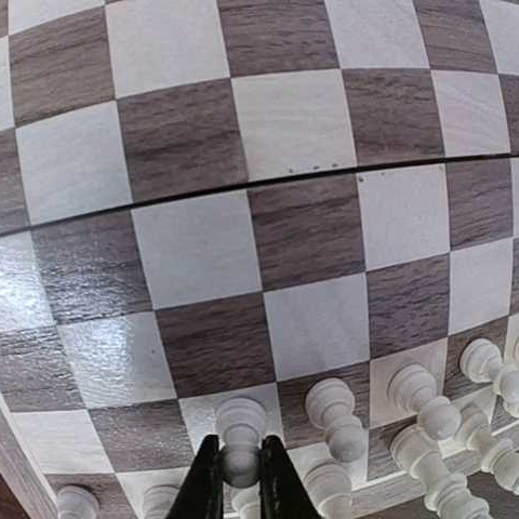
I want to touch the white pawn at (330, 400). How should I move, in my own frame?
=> 26 mm right, 7 mm up and 13 mm forward
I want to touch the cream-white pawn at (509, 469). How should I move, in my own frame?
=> 91 mm right, 13 mm down and 13 mm back
